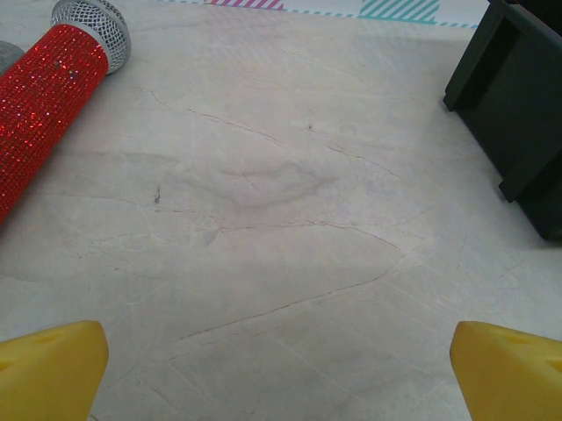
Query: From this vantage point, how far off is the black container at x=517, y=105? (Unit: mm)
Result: About 204mm
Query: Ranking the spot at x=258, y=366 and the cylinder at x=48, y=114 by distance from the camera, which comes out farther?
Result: The cylinder at x=48, y=114
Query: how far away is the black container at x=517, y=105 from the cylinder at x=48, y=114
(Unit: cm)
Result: About 26.8cm
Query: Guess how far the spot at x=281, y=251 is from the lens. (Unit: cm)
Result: About 17.8cm
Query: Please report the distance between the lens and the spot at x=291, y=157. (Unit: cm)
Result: About 22.2cm
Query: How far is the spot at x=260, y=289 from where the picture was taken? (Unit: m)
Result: About 0.164m
